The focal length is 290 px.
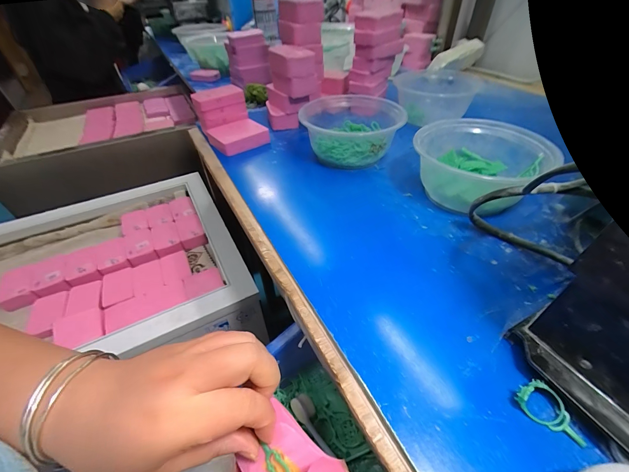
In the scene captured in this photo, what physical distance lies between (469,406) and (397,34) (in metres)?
0.53

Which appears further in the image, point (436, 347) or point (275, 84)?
point (275, 84)

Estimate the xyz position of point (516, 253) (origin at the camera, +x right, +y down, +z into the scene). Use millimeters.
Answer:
(188, 16, 265)

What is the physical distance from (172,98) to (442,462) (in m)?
1.18

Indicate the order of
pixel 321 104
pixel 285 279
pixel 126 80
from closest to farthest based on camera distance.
pixel 285 279, pixel 321 104, pixel 126 80

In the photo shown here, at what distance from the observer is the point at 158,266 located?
51.4 centimetres

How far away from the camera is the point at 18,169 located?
25.51 inches

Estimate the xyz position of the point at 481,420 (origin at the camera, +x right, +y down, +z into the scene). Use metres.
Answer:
(0.099, 0.109, 0.169)

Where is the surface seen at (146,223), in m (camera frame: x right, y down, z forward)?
(-0.336, -0.024, 0.571)

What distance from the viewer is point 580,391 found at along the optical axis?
16.5cm

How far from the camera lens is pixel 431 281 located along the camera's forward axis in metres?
0.24

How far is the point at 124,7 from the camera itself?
36.94 inches

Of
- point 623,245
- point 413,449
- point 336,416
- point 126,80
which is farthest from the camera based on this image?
point 126,80

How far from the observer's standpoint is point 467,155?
0.35 m

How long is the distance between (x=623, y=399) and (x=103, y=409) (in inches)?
11.17

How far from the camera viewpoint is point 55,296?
467 millimetres

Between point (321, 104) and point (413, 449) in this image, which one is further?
point (321, 104)

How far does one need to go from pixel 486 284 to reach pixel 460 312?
1.61 inches

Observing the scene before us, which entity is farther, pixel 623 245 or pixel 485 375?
pixel 485 375

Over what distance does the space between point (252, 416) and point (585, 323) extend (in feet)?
0.64

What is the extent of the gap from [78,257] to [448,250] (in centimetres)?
58.6

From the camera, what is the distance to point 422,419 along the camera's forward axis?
0.17 metres

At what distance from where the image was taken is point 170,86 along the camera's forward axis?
991mm
